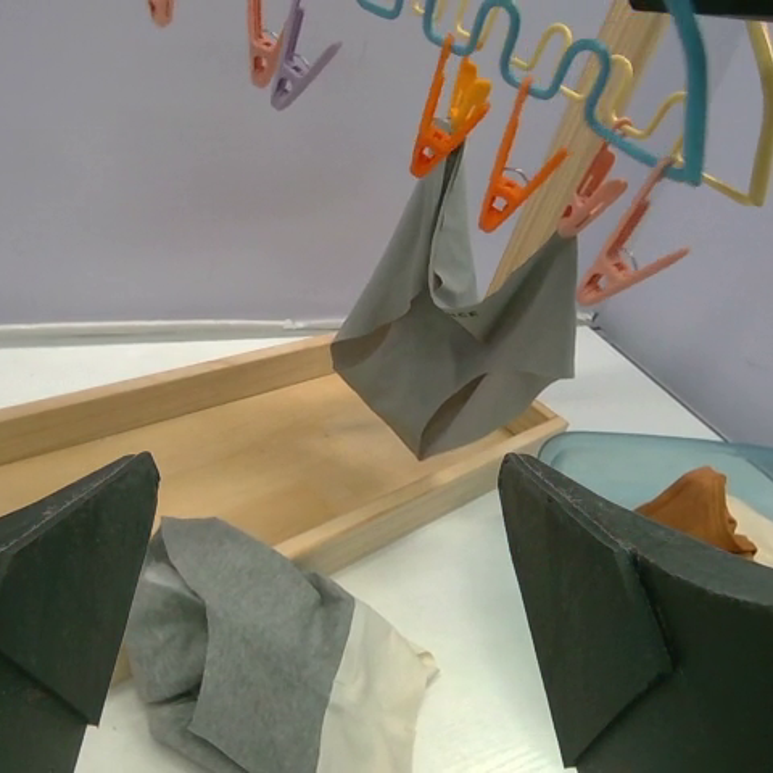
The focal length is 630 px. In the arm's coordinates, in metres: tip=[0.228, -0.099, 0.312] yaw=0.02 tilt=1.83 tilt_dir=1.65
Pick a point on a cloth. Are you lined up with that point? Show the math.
Cloth: pixel (446, 363)
Spot straight below the gripper: below the picture
Offset right in the picture ~ 0.122 m
Offset up in the picture ~ 0.332 m
Picture right, in the arm's axes = (cos(yaw), sin(yaw)) = (cos(0.02), sin(0.02)) = (1.000, 0.020)
Picture up, in the arm's axes = (-sin(yaw), cos(yaw)) = (-0.020, 1.000)
Move = offset right * picture right + offset up * picture up = 0.122 * (1.000, 0.020) + 0.332 * (-0.020, 1.000) = (0.115, 0.334) m
Target = tip + move = (0.228, -0.099) + (0.115, 0.334) = (0.343, 0.235) m
Distance to move = sqrt(0.115**2 + 0.334**2) = 0.353 m
Lined up (within 0.02 m)? 0.353 >= 0.02, so no
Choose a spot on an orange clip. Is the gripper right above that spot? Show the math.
Orange clip: pixel (471, 105)
Spot straight below the gripper: below the picture
Offset right in the picture ~ 0.085 m
Offset up in the picture ~ 0.365 m
Picture right, in the arm's axes = (cos(yaw), sin(yaw)) = (cos(0.02), sin(0.02)) = (1.000, 0.020)
Picture up, in the arm's axes = (-sin(yaw), cos(yaw)) = (-0.020, 1.000)
Move = offset right * picture right + offset up * picture up = 0.085 * (1.000, 0.020) + 0.365 * (-0.020, 1.000) = (0.078, 0.367) m
Target = tip + move = (0.228, -0.099) + (0.078, 0.367) = (0.306, 0.268) m
Distance to move = sqrt(0.078**2 + 0.367**2) = 0.375 m
Lined up (within 0.02 m)? 0.375 >= 0.02, so no
